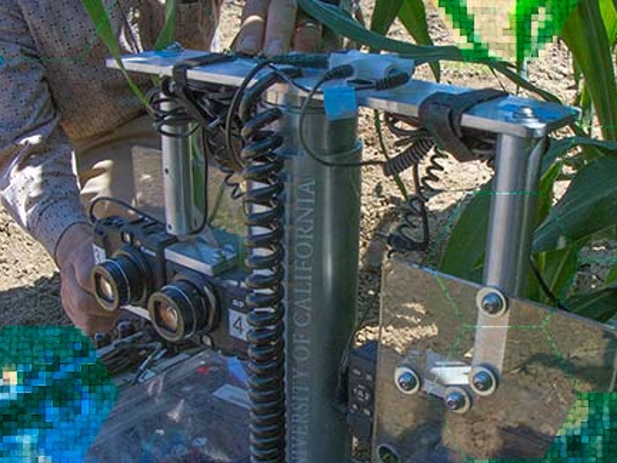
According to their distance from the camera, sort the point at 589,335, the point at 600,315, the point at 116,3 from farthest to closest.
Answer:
the point at 116,3, the point at 600,315, the point at 589,335

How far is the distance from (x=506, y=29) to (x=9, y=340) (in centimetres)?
63

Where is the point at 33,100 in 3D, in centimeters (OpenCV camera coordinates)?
(-36, -17, 135)

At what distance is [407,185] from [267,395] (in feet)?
0.85

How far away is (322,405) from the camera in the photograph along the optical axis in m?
1.06

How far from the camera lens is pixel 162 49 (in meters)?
1.09

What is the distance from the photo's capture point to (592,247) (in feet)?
5.85

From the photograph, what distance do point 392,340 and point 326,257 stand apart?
0.34 feet

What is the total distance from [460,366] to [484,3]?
0.36 meters

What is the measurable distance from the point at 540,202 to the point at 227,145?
420mm

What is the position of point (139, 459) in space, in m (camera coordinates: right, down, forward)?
(-0.19, 0.26, 1.22)

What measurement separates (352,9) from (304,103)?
0.26m

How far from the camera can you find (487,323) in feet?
3.02

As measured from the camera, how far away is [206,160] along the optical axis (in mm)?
1090

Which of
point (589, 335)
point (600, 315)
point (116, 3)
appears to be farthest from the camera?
point (116, 3)

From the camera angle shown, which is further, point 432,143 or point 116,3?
point 116,3

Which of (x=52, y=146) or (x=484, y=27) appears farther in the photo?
(x=52, y=146)

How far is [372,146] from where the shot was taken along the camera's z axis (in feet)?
3.27

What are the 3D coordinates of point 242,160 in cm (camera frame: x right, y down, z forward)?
(-7, -7, 101)

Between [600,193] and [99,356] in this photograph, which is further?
[99,356]

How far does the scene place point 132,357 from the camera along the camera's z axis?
4.49 feet

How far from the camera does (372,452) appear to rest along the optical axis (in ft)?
3.41

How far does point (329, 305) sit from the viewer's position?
1013mm
